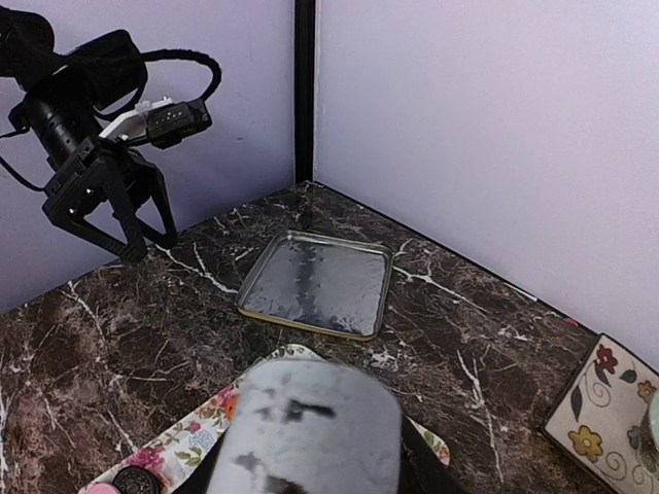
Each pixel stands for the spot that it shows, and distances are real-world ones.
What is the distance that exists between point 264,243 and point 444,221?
0.30 meters

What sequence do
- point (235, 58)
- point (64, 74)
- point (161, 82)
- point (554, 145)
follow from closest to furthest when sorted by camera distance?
point (64, 74) → point (554, 145) → point (161, 82) → point (235, 58)

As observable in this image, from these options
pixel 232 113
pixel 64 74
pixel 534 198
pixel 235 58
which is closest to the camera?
pixel 64 74

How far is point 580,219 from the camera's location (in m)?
0.39

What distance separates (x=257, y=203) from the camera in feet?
2.17

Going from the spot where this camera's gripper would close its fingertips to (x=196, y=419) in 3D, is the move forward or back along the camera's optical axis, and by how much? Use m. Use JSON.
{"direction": "forward", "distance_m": 0.206}

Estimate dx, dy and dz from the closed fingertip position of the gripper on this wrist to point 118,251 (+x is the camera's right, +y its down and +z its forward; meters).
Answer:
(-0.149, -0.049, 0.138)

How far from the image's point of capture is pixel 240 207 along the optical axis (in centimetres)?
64.8

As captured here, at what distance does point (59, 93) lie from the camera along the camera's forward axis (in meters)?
0.24

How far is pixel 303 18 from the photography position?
58.1 centimetres

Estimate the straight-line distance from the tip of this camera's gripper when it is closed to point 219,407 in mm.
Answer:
267

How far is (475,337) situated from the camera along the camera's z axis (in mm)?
405

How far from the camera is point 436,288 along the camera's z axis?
0.48 metres

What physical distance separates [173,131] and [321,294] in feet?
0.93

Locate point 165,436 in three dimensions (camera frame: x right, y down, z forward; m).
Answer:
(-0.146, 0.179, 0.279)

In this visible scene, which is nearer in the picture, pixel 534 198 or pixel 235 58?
pixel 534 198

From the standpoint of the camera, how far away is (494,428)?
30.1 cm

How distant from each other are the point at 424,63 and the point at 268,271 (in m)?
0.40

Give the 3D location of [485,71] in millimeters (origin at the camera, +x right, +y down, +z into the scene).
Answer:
(232, -247, 415)

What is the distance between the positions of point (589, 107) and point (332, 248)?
42.4 cm

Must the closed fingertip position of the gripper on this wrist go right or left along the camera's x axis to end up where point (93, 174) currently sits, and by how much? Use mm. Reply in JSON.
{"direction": "left", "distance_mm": 162}

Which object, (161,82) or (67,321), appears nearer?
(67,321)

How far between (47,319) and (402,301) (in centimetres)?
50.1

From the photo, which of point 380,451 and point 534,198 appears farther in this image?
point 534,198

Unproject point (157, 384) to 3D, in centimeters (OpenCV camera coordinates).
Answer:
(-17.8, 14.9, 33.8)

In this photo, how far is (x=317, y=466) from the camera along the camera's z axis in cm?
6.1

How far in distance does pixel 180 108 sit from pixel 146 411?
0.967 feet
